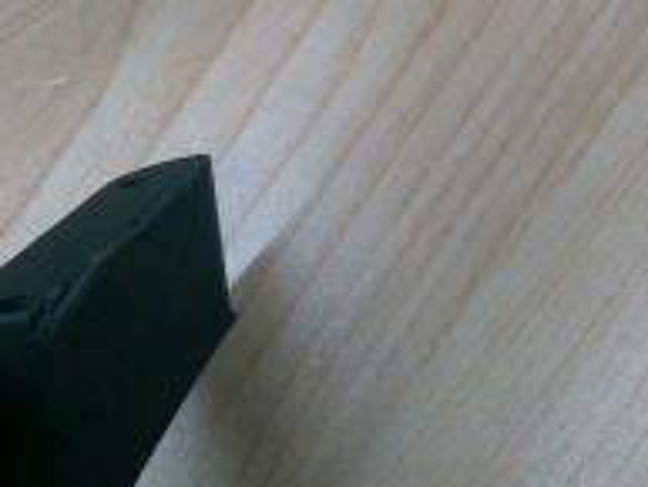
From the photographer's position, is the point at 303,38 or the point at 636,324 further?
the point at 303,38

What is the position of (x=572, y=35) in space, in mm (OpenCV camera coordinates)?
(40, -34, 112)

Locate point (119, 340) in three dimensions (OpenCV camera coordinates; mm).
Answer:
(-18, 9, 73)

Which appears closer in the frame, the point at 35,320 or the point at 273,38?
the point at 35,320

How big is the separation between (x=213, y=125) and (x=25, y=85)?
3.2 cm

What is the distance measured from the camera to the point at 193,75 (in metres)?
0.121

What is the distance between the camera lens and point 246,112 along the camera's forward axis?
117 mm

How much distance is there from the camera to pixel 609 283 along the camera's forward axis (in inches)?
3.80

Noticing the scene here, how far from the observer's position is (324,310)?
0.103 metres

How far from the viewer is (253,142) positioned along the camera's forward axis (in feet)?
0.376

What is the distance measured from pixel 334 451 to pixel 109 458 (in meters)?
0.032

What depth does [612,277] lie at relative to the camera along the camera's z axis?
97 millimetres

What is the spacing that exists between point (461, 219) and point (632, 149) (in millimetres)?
28

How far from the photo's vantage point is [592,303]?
9.6 centimetres

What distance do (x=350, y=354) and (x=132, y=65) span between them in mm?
60

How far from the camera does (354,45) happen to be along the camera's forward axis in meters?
0.118

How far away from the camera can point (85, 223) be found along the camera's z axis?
0.078m

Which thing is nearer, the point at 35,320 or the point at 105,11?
the point at 35,320

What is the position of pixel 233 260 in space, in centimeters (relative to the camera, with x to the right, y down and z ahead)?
(-1.2, 0.2, 10.9)

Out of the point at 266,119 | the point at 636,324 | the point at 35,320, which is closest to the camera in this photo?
the point at 35,320

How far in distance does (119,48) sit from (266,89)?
0.086ft

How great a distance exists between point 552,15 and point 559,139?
23 millimetres

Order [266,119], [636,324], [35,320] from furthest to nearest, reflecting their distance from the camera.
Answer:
[266,119] → [636,324] → [35,320]
